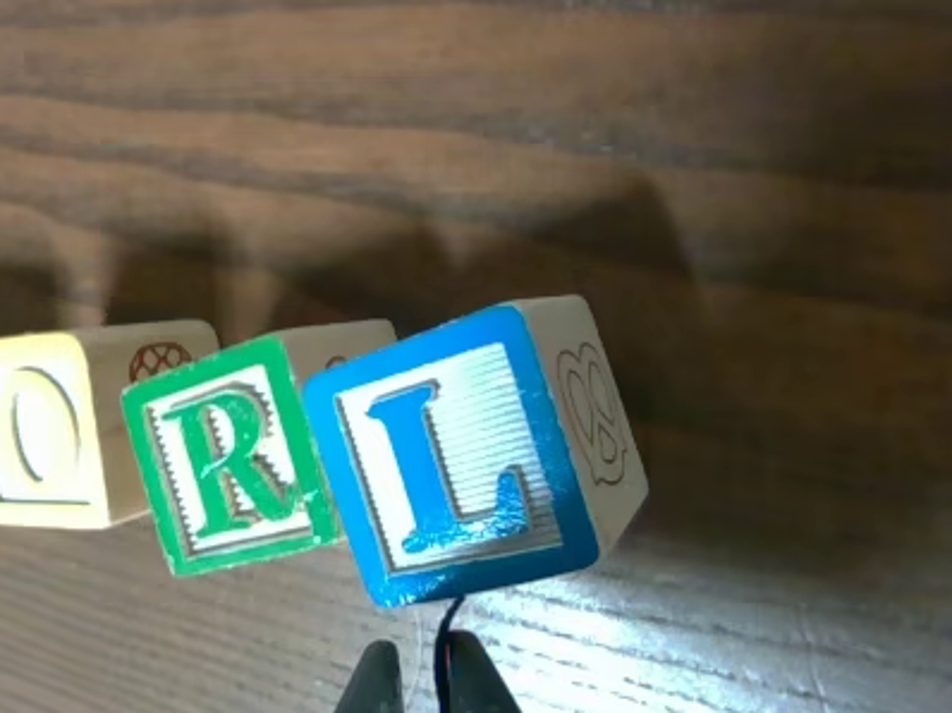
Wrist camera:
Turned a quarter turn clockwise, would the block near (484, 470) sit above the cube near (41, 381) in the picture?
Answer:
no
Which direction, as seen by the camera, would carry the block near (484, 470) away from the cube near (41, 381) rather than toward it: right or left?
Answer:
right
